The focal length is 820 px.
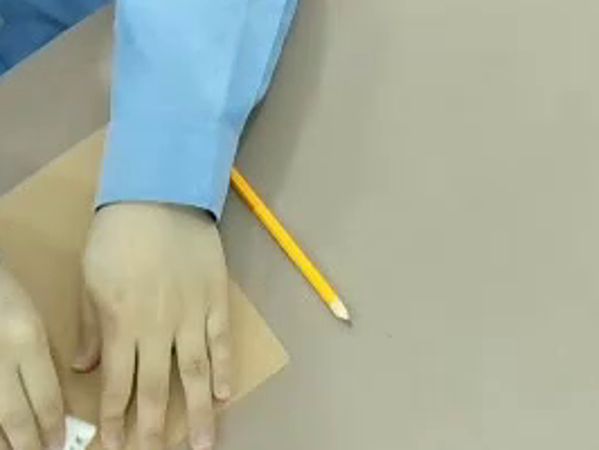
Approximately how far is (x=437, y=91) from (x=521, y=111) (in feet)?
0.188

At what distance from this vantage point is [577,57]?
537mm

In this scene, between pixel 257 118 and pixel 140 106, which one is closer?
pixel 140 106

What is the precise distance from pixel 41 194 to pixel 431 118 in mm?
266

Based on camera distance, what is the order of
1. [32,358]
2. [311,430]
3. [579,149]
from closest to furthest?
[32,358] → [311,430] → [579,149]

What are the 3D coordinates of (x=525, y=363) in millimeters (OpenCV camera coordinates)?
(136, 81, 470)

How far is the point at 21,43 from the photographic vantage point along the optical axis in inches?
24.52

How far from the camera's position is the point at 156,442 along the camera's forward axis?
0.458 metres

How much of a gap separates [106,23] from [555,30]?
32.3 cm

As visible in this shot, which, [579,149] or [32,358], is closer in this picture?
[32,358]

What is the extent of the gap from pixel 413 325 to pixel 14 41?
1.269 feet

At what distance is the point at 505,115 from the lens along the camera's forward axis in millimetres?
526

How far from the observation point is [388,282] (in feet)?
1.621

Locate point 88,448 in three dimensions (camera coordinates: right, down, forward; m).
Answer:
(-0.126, 0.137, 0.470)

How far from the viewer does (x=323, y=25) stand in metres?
0.562

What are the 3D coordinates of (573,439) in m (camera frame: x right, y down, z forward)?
(0.163, 0.124, 0.451)

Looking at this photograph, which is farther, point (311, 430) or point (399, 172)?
point (399, 172)

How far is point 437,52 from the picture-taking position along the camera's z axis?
54.6cm

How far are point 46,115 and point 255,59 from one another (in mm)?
162

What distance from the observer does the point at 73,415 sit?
0.479m

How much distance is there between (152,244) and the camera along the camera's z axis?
0.456 meters

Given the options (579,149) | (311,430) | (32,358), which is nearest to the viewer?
(32,358)

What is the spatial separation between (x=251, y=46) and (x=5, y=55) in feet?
0.788
